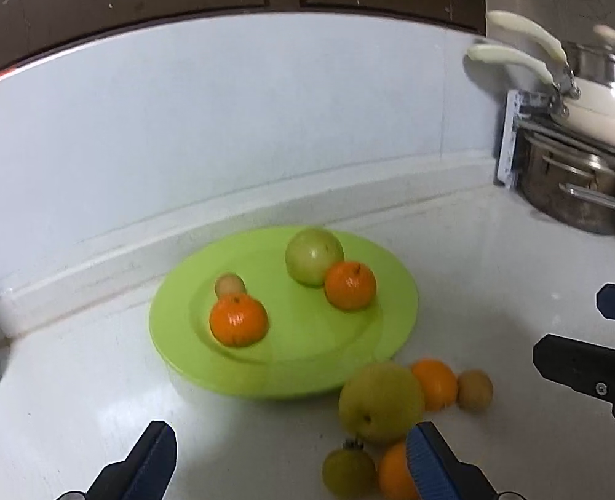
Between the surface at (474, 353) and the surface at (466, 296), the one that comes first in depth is the surface at (474, 353).
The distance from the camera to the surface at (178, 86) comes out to 31 cm.
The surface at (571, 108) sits 41 cm from the camera.
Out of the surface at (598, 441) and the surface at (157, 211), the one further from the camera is the surface at (157, 211).
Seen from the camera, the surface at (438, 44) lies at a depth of 42 cm.
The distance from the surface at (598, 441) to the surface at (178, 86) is 44 cm.
